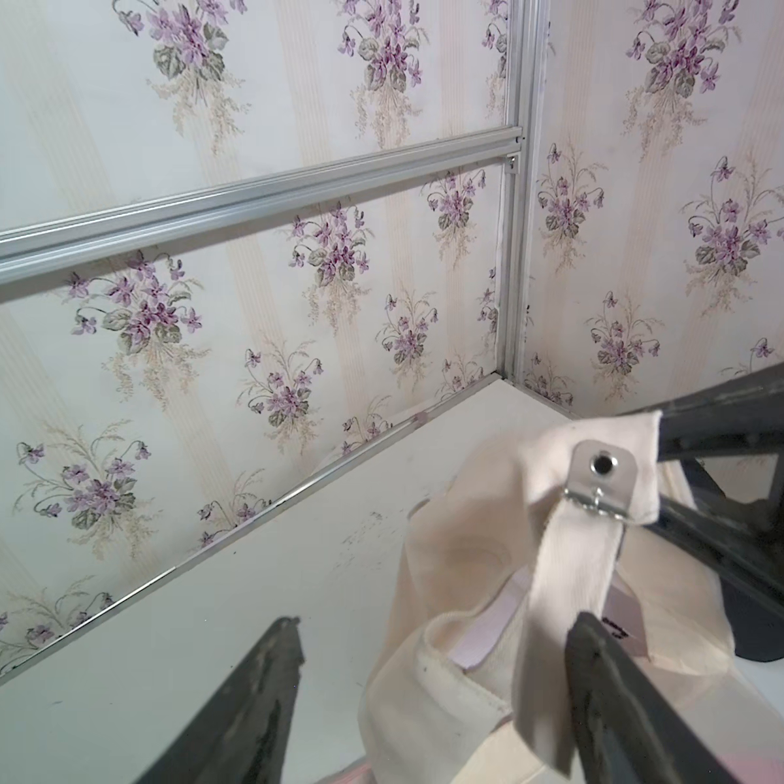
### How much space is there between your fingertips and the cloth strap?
Distance is 3.3 cm.

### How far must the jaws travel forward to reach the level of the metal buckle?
Still 3.3 cm.

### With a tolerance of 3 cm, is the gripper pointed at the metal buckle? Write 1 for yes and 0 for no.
0

